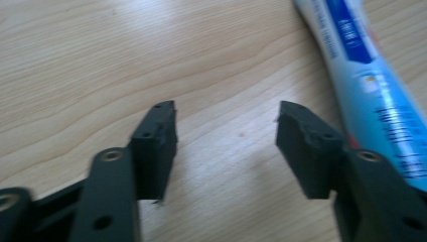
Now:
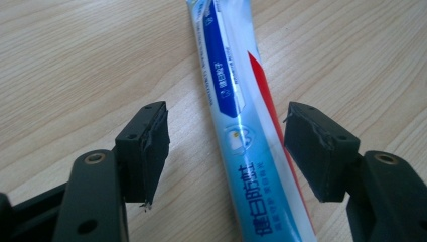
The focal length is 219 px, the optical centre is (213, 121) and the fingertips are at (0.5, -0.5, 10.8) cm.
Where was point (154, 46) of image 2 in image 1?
[260, 21]
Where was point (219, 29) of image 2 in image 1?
out of view
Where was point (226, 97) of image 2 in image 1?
[355, 47]
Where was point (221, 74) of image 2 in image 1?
[347, 28]
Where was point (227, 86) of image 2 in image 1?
[356, 37]
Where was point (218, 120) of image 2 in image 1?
[343, 70]
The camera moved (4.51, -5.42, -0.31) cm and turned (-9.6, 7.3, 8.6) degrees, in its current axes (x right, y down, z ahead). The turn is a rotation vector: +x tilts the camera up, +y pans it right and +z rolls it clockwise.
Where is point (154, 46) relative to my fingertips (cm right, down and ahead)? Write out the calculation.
In image 1: (260, 21)
Lens distortion: small
Corrected for the turn = (260, 21) rotated by (9.6, -7.3, -8.6) degrees = (215, -30)
Shift in y = -30 − 46 = -76 px
Pixels from centre = -30 − 121 = -151 px
Depth = (focal length × move down − pixels from centre × move ahead) ÷ shift = (219 × (-5.42) − (-151) × (-0.31)) ÷ (-76) = (-1186.98 − 46.81) ÷ (-76) = -1233.79 ÷ (-76) = 16.2 cm
Right of the camera = (x − centre x) × depth ÷ focal length = (154 − 213) × 16.2 ÷ 219 = -4.4 cm
Down from the camera = (y − centre y) × depth ÷ focal length = (46 − 121) × 16.2 ÷ 219 = -5.5 cm
Offset = (right, down, depth) − fingertips = (-4.4, -5.5, 16.2) − (0.5, -0.5, 10.8) = (-4.9, -5.0, 5.4) cm
Is that point where the fingertips would close? no
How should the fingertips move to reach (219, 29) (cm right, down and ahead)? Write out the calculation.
In image 1: out of view, so can't triangulate
Depth ≈ 12.7 cm
Right of the camera = (x − centre x) × depth ÷ focal length = (219 − 213) × 12.7 ÷ 219 = 0.3 cm
Down from the camera = (y − centre y) × depth ÷ focal length = (29 − 121) × 12.7 ÷ 219 = -5.3 cm
Offset = (right, down, depth) − fingertips = (0.3, -5.3, 12.7) − (0.5, -0.5, 10.8) = (-0.2, -4.8, 1.9) cm
Is that point where the fingertips would close? no
